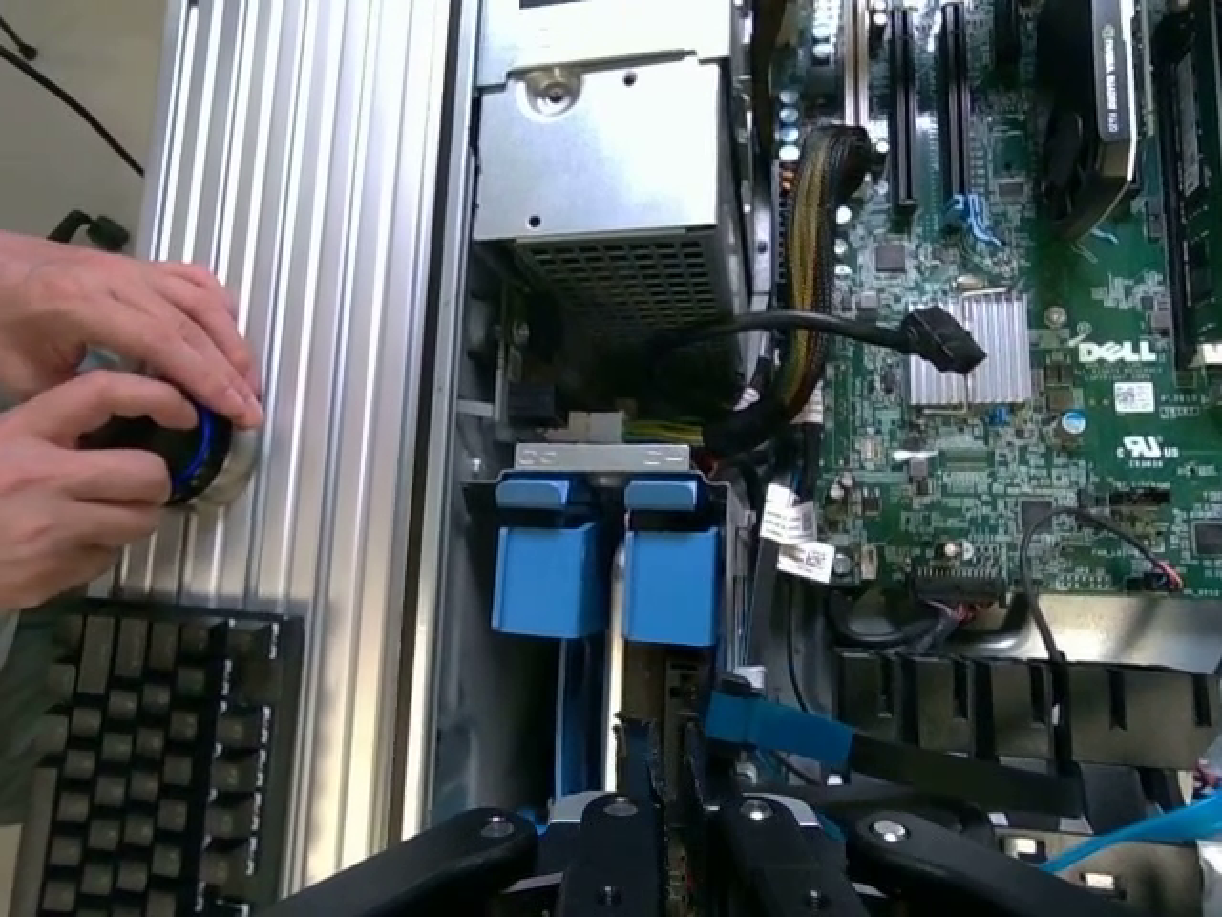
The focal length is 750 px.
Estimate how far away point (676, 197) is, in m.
0.182
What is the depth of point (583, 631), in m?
0.186
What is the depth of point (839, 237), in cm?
32.2
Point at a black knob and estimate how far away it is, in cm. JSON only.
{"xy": [193, 453], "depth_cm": 36.7}
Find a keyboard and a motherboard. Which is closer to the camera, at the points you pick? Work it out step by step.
Keyboard: at (159, 788), depth ~ 33.8 cm
Motherboard: at (1083, 415), depth ~ 28.9 cm
Compare the depths: 28.9 < 33.8
Closer: motherboard
